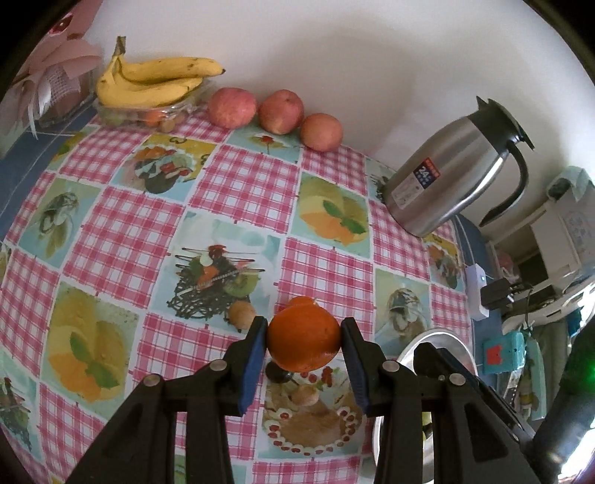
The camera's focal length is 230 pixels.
camera range to point (409, 316)	28.9cm.
sensor-to-point (115, 198) distance	19.8cm.
further back: point (220, 381) or point (382, 128)	Point (382, 128).
camera range to point (479, 208)	47.6cm.
estimated depth of point (348, 187)	34.7cm.
est. distance point (408, 86) to point (348, 187)	22.9cm.
sensor-to-point (408, 86) distance	27.7cm.
